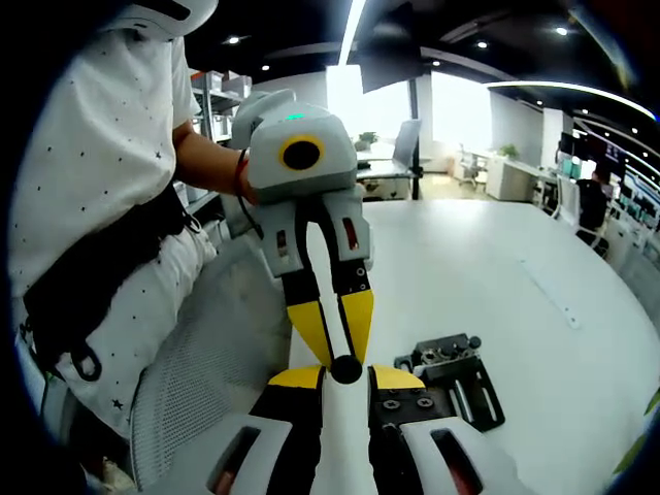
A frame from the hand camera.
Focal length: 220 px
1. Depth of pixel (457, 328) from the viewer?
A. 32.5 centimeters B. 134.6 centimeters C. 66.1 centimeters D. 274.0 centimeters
A. 32.5 centimeters
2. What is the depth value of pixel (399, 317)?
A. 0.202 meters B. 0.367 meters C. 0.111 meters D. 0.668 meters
B. 0.367 meters
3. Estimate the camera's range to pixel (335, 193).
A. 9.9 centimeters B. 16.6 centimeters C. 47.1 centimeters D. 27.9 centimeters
B. 16.6 centimeters
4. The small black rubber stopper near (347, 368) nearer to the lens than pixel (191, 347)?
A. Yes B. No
A. Yes
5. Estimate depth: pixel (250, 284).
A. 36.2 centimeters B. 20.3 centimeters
A. 36.2 centimeters
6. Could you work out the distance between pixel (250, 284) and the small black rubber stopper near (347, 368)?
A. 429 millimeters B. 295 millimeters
B. 295 millimeters
